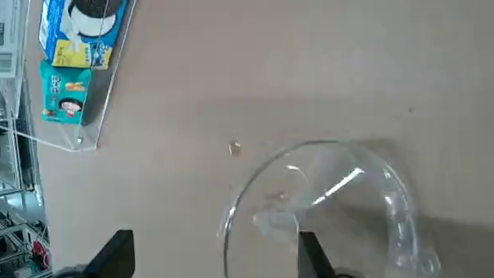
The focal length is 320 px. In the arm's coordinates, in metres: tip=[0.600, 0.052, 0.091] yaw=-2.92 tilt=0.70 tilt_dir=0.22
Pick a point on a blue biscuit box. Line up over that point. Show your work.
Blue biscuit box: at (94, 1)
Spot straight below the gripper: (309, 194)
Error right in the picture ≈ -0.222 m
Error up in the picture ≈ 0.166 m
Picture right, in the arm's axes = (cos(yaw), sin(yaw)) = (cos(-2.92), sin(-2.92)) = (-0.976, -0.220)
Picture up, in the arm's axes = (-sin(yaw), cos(yaw)) = (0.220, -0.976)
Move = error right × picture right + error up × picture up = -0.222 × (-0.976, -0.220) + 0.166 × (0.220, -0.976) = (0.253, -0.113) m
Target = tip + move = (0.600, 0.052) + (0.253, -0.113) = (0.853, -0.061) m
Distance to move = √(0.253² + (-0.113)²) = 0.277 m
Lined up already (within 0.02 m)? 0.277 ≥ 0.02, so no
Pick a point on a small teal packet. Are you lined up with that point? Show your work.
Small teal packet: at (66, 93)
Spot straight below the gripper: (309, 194)
Error right in the picture ≈ -0.295 m
Error up in the picture ≈ 0.074 m
Picture right, in the arm's axes = (cos(yaw), sin(yaw)) = (cos(-2.92), sin(-2.92)) = (-0.976, -0.220)
Picture up, in the arm's axes = (-sin(yaw), cos(yaw)) = (0.220, -0.976)
Move = error right × picture right + error up × picture up = -0.295 × (-0.976, -0.220) + 0.074 × (0.220, -0.976) = (0.304, -0.007) m
Target = tip + move = (0.600, 0.052) + (0.304, -0.007) = (0.904, 0.045) m
Distance to move = √(0.304² + (-0.007)²) = 0.304 m
Lined up (within 0.02 m)? 0.304 ≥ 0.02, so no
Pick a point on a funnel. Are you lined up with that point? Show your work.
Funnel: at (322, 229)
Spot straight below the gripper: (309, 194)
Error right in the picture ≈ 0.010 m
Error up in the picture ≈ -0.024 m
Picture right, in the arm's axes = (cos(yaw), sin(yaw)) = (cos(-2.92), sin(-2.92)) = (-0.976, -0.220)
Picture up, in the arm's axes = (-sin(yaw), cos(yaw)) = (0.220, -0.976)
Move = error right × picture right + error up × picture up = 0.010 × (-0.976, -0.220) + (-0.024) × (0.220, -0.976) = (-0.015, 0.021) m
Target = tip + move = (0.600, 0.052) + (-0.015, 0.021) = (0.585, 0.073) m
Distance to move = √((-0.015)² + 0.021²) = 0.026 m
Lined up (within 0.02 m)? 0.026 ≥ 0.02, so no
